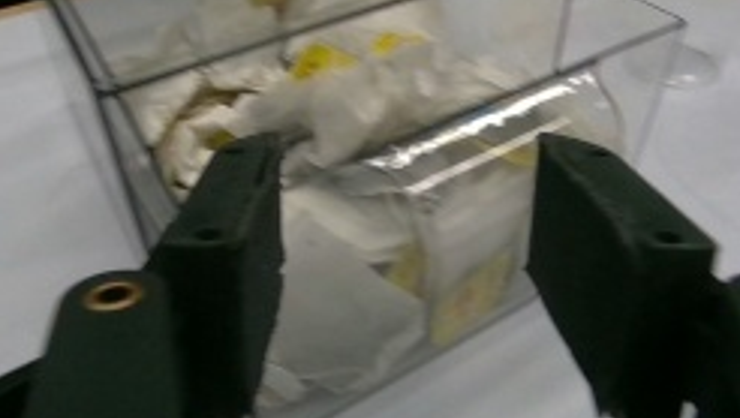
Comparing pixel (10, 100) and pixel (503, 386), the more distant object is pixel (10, 100).
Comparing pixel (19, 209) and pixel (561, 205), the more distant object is pixel (19, 209).
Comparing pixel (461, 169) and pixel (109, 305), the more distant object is pixel (461, 169).
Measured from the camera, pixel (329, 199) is 6 inches away.
